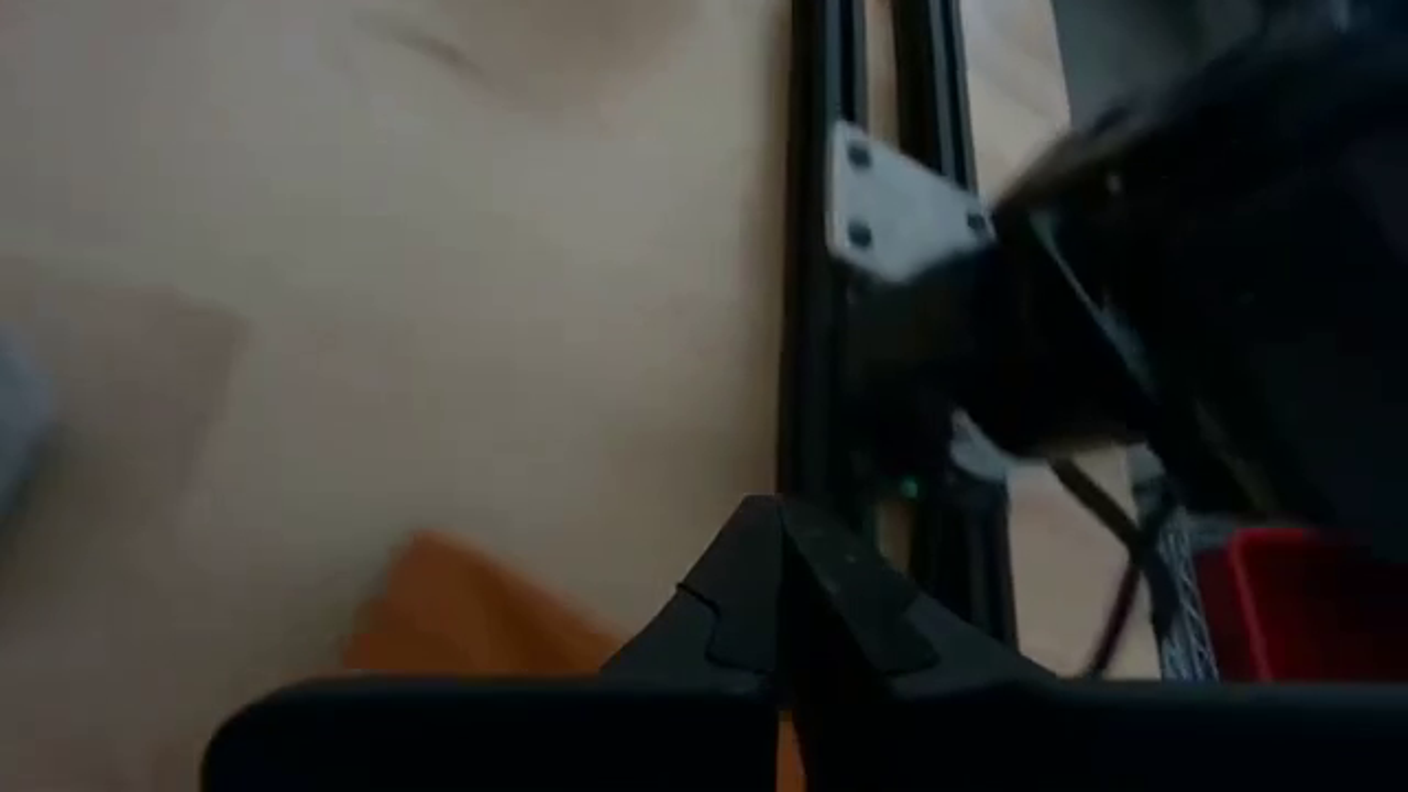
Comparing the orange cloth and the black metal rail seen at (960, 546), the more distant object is the black metal rail.
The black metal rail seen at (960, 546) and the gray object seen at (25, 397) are 8.4 inches apart.
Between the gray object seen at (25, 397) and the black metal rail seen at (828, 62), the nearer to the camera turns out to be the gray object.
